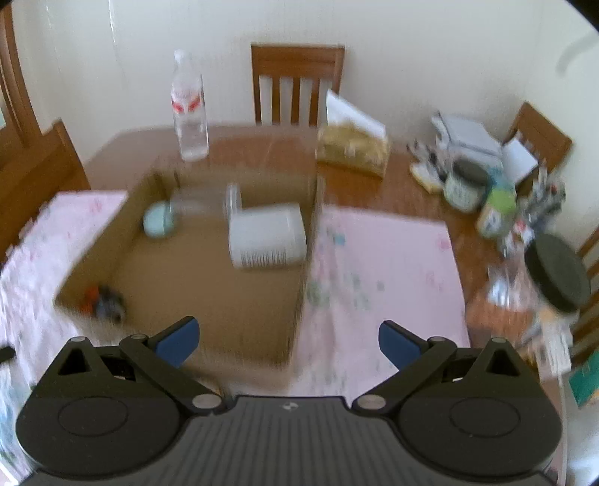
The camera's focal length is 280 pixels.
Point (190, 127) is 68 mm above the table.
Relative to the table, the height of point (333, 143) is 43 mm.
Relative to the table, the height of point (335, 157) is 16 mm.
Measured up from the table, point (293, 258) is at 31 mm.
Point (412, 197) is 0 mm above the table.
